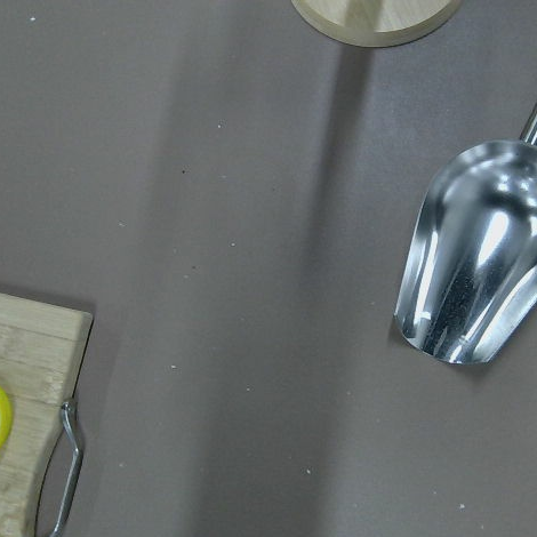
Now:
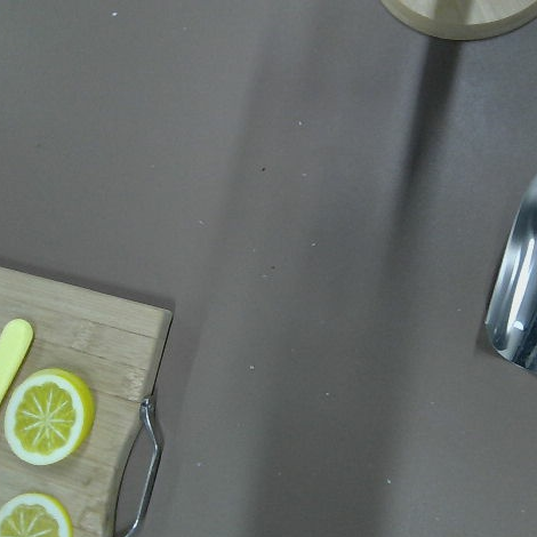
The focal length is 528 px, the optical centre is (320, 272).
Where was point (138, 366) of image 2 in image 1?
[57, 369]
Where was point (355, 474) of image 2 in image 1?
[277, 466]
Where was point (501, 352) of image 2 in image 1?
[411, 342]
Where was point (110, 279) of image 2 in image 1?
[28, 283]
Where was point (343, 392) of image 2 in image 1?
[264, 387]
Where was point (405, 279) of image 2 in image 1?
[322, 275]
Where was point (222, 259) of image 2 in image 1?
[143, 261]
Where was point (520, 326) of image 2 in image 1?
[427, 316]
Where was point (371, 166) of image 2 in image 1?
[289, 167]
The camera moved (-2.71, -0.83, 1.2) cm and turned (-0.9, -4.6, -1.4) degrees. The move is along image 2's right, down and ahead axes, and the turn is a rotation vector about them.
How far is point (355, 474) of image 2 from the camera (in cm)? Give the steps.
Match in image 1: (277, 466)
Lens distortion: small
Without the rotation = (277, 466) rotated by (0.9, 4.6, 1.4) degrees = (315, 455)
Shift in x = 315 - 355 = -40 px
Pixels from centre = 315 - 320 = -5 px
Depth = (focal length * move right - pixels from centre * move ahead) / shift = (528 * (-2.71) - (-5) * 1.2) / (-40) = (-1430.88 - (-6)) / (-40) = -1424.88 / (-40) = 35.6 cm
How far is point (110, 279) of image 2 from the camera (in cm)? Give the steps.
Match in image 1: (28, 283)
Lens distortion: small
Without the rotation = (28, 283) rotated by (0.9, 4.6, 1.4) degrees = (81, 268)
Shift in x = 81 - 110 = -29 px
Pixels from centre = 81 - 320 = -239 px
Depth = (focal length * move right - pixels from centre * move ahead) / shift = (528 * (-2.71) - (-239) * 1.2) / (-29) = (-1430.88 - (-286.8)) / (-29) = -1144.08 / (-29) = 39.5 cm
